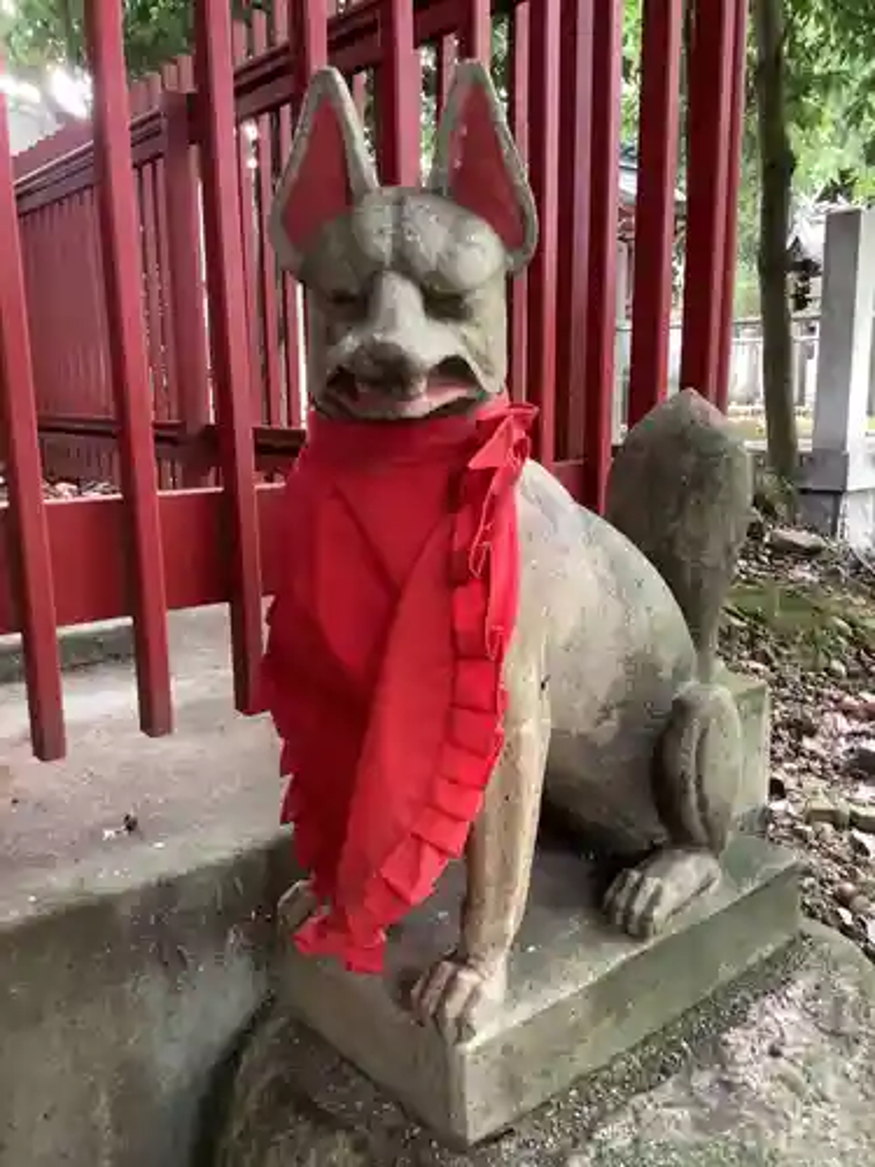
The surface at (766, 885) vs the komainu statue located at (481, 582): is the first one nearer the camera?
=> No
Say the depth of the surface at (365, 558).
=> 103.8 cm
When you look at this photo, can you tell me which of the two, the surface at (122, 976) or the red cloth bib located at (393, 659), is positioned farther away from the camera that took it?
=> The surface at (122, 976)
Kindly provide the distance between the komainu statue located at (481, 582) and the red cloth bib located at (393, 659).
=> 7.5 cm
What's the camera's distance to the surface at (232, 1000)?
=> 128.6 cm
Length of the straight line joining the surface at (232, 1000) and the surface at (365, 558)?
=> 44.3 cm
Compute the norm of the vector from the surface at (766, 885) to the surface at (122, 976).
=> 52.5 cm
